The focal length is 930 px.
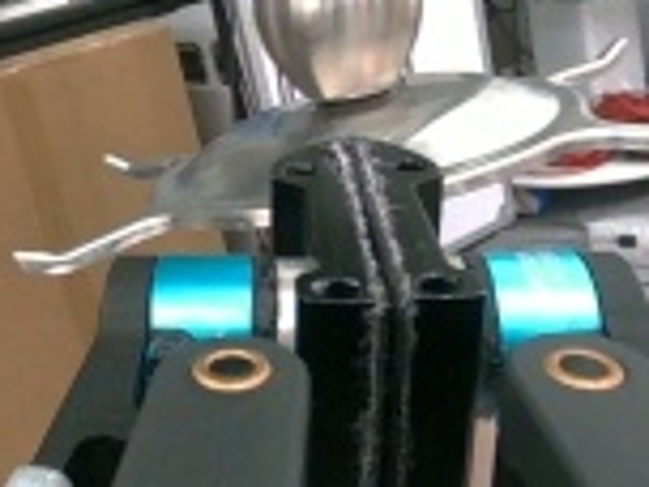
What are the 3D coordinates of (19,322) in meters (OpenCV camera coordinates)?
(-0.631, 0.162, 1.888)

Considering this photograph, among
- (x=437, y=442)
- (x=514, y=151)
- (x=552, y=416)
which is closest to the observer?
(x=552, y=416)

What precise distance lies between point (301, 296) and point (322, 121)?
94 mm

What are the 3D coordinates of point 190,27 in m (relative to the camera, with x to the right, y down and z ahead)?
(-0.319, -0.511, 2.153)

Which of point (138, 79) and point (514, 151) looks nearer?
point (514, 151)

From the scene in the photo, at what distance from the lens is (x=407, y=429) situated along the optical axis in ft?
0.293

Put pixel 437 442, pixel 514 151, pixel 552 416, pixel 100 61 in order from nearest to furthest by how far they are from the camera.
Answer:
1. pixel 552 416
2. pixel 437 442
3. pixel 514 151
4. pixel 100 61

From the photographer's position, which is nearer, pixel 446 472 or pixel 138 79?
pixel 446 472

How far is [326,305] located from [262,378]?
1.6cm

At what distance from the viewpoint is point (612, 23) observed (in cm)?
282.7

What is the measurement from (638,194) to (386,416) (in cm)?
295.0

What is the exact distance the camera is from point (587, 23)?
2.770 m

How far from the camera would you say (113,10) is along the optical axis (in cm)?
117.6

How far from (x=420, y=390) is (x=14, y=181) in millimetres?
1856

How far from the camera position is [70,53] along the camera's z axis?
1.859 m

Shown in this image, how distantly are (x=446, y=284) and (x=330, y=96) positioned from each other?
0.094m

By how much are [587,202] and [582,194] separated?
74 mm

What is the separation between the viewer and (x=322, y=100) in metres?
0.178

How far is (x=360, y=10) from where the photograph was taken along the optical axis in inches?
6.61

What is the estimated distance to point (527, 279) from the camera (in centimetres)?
8.9

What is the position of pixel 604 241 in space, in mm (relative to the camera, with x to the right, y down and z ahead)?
(754, -10, 2590)

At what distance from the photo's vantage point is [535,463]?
68mm

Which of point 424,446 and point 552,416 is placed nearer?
point 552,416
